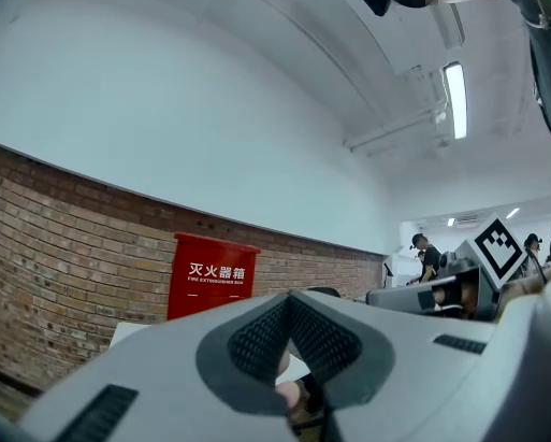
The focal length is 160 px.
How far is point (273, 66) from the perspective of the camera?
4.200 ft

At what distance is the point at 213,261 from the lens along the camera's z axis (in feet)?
1.99

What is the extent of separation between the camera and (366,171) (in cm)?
236.7

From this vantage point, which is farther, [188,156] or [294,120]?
[294,120]

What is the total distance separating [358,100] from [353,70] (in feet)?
1.28

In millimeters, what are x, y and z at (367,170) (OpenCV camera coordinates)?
(1561, -850, 2409)

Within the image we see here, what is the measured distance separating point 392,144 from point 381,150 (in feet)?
0.70

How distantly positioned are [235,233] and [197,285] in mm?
546

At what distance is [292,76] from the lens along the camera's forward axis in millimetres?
1444

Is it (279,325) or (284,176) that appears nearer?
(279,325)

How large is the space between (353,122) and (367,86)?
54.3 centimetres

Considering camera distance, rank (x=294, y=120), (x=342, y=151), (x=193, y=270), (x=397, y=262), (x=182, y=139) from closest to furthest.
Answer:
(x=193, y=270) → (x=182, y=139) → (x=294, y=120) → (x=342, y=151) → (x=397, y=262)

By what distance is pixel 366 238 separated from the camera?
2087mm

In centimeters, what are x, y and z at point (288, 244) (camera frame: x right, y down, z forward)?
(10.7, 20.1, 135.6)

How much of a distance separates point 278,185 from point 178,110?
829mm

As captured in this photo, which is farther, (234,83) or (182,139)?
(234,83)

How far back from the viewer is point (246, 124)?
3.454 ft

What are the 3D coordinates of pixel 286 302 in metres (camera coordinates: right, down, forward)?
(0.007, 0.056, 0.105)

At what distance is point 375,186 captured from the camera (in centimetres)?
255.2

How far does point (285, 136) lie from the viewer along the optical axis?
1.28 meters

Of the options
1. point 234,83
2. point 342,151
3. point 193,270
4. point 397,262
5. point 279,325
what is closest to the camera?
point 279,325

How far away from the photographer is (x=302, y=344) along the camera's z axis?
0.09m

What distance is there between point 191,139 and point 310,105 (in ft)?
4.80
